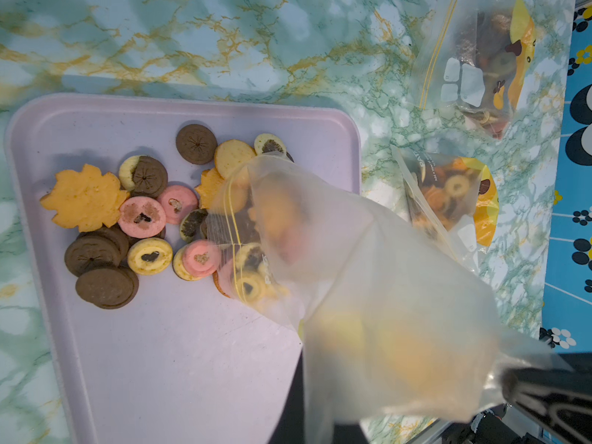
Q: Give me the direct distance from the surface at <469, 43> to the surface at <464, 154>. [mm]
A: 142
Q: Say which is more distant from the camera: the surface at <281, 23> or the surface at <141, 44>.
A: surface at <281, 23>
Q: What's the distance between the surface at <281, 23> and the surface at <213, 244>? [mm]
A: 203
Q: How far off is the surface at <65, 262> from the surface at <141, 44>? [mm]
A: 160
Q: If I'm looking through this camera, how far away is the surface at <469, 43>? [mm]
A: 293
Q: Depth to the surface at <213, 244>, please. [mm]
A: 223
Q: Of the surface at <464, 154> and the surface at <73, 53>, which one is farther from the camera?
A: surface at <464, 154>
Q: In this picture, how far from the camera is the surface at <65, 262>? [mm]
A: 189
